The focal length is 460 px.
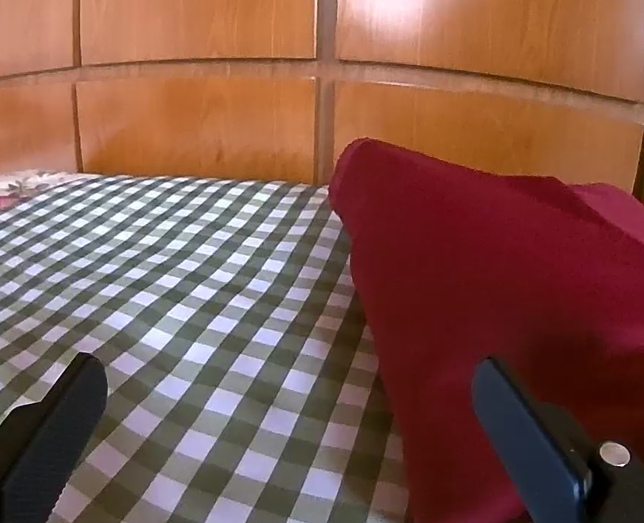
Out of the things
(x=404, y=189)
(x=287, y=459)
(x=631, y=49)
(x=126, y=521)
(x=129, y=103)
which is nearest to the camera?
(x=126, y=521)

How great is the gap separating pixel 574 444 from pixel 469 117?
0.454m

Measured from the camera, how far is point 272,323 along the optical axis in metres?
0.269

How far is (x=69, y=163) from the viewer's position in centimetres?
62.5

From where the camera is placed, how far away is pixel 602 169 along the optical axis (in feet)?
1.458

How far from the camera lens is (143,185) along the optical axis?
473 mm

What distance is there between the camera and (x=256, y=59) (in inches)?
19.50

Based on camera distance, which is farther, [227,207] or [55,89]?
[55,89]

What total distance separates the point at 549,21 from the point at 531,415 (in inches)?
18.39

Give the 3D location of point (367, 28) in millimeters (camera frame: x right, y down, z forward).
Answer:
(53, -252, 449)

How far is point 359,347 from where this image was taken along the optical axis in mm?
254

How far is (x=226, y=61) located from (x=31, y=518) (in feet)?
1.751

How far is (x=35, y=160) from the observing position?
2.113 ft

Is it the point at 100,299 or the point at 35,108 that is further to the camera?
the point at 35,108

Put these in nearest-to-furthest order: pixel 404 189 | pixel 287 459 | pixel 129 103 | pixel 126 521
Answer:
pixel 126 521 → pixel 287 459 → pixel 404 189 → pixel 129 103

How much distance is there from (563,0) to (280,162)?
0.388 m

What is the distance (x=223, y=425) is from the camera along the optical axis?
0.195 metres

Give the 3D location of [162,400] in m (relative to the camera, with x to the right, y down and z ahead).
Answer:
(-0.076, 0.068, 0.203)

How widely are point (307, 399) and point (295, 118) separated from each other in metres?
0.383

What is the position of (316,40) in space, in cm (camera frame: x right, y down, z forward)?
(-0.4, -24.7, 46.8)

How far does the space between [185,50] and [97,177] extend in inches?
7.59

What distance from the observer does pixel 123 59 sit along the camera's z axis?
0.530 m

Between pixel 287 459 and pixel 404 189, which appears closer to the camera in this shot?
pixel 287 459
